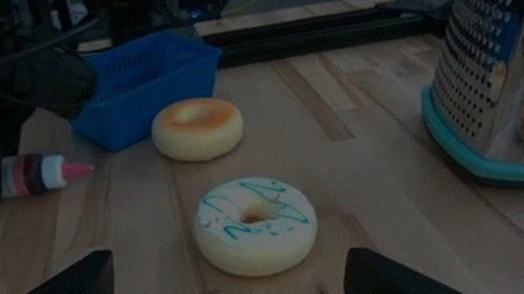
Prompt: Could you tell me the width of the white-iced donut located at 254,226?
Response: 7.9 cm

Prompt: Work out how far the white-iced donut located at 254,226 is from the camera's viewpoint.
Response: 31.8 cm

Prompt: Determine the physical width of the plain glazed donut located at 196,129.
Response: 8.1 cm

